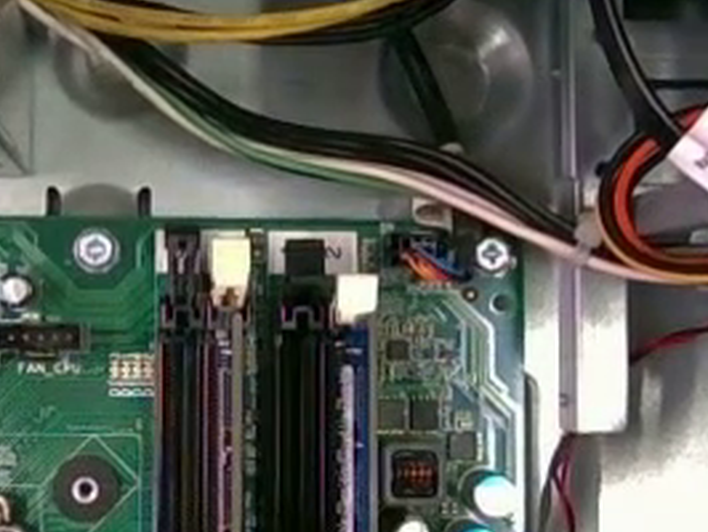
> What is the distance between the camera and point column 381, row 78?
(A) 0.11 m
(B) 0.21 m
(B) 0.21 m
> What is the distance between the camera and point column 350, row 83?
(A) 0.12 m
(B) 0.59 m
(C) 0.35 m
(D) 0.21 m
(D) 0.21 m
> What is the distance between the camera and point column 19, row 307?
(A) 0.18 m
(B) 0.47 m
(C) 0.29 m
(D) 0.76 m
(A) 0.18 m
